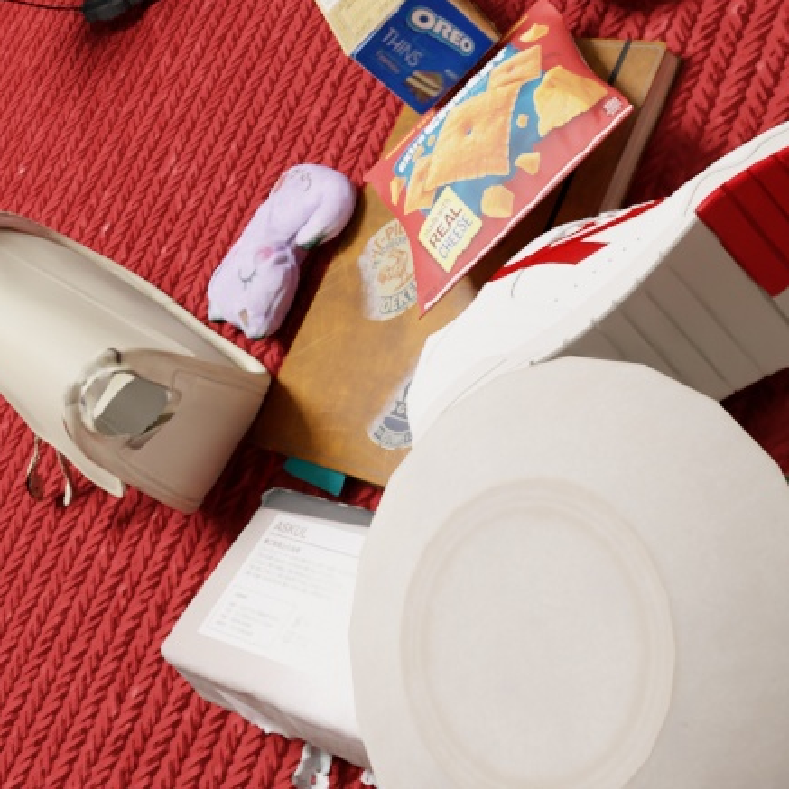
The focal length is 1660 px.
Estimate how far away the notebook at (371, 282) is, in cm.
78.1
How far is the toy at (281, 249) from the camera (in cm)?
85.6
